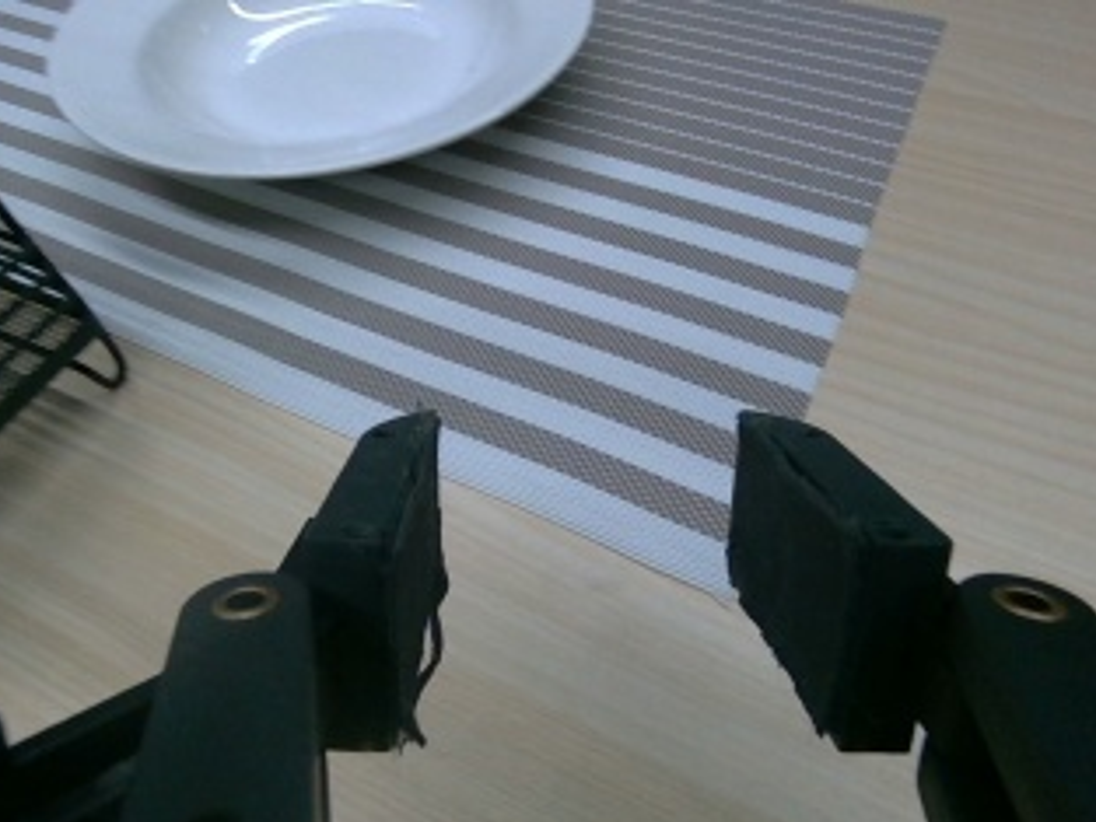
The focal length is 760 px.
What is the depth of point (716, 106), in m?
0.307
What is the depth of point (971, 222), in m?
0.263
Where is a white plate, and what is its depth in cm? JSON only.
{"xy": [229, 89], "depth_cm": 31.7}
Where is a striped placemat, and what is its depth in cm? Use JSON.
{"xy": [569, 281], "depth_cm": 25.4}
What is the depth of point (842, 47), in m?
0.328
